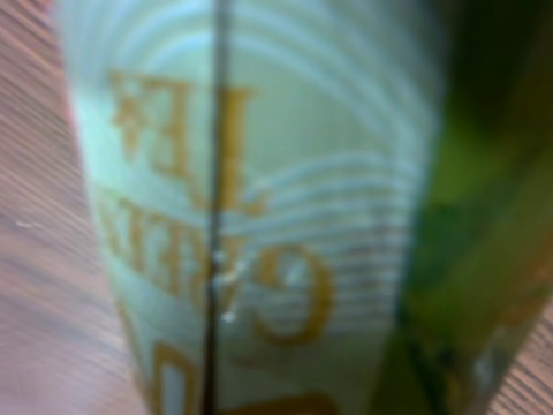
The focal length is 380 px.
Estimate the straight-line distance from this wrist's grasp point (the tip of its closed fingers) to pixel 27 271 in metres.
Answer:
0.125

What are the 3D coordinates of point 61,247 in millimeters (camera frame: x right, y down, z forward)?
(-80, 15, 146)

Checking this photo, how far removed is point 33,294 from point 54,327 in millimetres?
19

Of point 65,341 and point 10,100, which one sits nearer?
point 10,100

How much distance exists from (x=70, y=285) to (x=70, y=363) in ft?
0.175

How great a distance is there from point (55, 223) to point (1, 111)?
0.040 m

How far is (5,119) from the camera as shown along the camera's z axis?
0.124 metres

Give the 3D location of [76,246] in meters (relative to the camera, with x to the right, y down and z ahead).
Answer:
(-0.073, 0.014, 0.144)

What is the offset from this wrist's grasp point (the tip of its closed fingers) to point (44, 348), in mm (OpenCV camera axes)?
(-115, 31, 88)

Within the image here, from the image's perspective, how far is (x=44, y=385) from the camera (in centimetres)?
19.9

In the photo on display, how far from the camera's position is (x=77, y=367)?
0.601 ft

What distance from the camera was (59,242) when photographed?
5.71 inches

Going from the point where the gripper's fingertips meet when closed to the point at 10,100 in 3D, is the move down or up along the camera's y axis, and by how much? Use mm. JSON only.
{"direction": "up", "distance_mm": 67}

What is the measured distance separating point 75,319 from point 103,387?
0.045 metres

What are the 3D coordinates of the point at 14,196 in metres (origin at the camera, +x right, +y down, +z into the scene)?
(-0.092, -0.004, 0.139)

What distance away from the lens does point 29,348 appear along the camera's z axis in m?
0.186

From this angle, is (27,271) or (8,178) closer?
(8,178)

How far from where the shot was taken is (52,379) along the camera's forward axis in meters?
0.195

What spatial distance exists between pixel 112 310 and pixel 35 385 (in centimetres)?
8.9

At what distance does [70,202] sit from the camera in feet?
0.439

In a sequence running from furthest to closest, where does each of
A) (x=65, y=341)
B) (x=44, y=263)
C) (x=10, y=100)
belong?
(x=65, y=341) > (x=44, y=263) > (x=10, y=100)

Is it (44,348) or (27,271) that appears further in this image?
(44,348)

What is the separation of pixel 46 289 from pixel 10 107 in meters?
0.077

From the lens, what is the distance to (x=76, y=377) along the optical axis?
188 millimetres

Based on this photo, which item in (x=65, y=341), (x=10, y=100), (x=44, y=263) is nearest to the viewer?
(x=10, y=100)

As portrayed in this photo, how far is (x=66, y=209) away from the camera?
13.6cm
